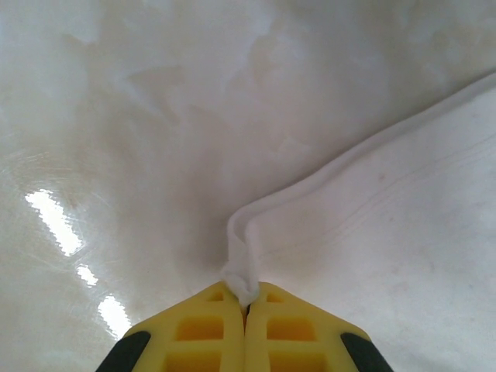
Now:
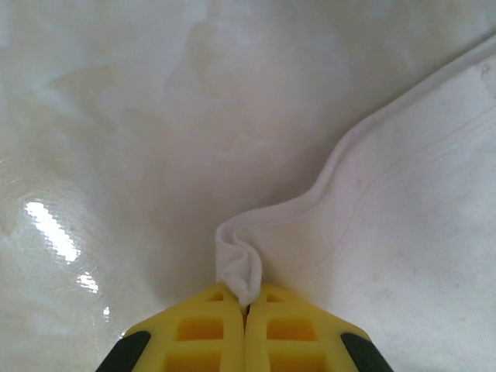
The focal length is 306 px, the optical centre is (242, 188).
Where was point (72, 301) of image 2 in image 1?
[122, 274]
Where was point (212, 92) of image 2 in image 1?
[267, 97]
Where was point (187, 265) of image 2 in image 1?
[227, 251]
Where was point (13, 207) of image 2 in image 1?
[82, 185]
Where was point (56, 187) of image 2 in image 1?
[121, 169]
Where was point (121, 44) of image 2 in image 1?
[192, 48]
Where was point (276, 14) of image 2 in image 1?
[329, 33]
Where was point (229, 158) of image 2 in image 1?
[276, 158]
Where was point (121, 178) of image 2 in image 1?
[178, 167]
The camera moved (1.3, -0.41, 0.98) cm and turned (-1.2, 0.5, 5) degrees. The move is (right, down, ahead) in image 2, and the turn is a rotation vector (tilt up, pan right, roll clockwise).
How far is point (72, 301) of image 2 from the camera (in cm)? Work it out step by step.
Same point in image 1: (122, 274)
Lens distortion: small
With the camera's turn undone = (122, 274) rotated by (1.2, -0.5, -5) degrees = (127, 278)
Parallax in x = 127 - 72 = 55 px
Pixels from centre = 127 - 242 = -115 px
Depth = (focal length * move right - pixels from centre * move ahead) / parallax = (306 * 1.3 - (-115) * 0.98) / 55 = (397.8 - (-112.7)) / 55 = 510.5 / 55 = 9.3 cm
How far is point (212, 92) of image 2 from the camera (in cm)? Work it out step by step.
Same point in image 1: (267, 97)
Lens distortion: small
With the camera's turn undone = (267, 97) rotated by (1.2, -0.5, -5) degrees = (256, 88)
Parallax in x = 256 - 212 = 44 px
Pixels from centre = 256 - 242 = 14 px
Depth = (focal length * move right - pixels from centre * move ahead) / parallax = (306 * 1.3 - 14 * 0.98) / 44 = (397.8 - 13.72) / 44 = 384.08 / 44 = 8.7 cm
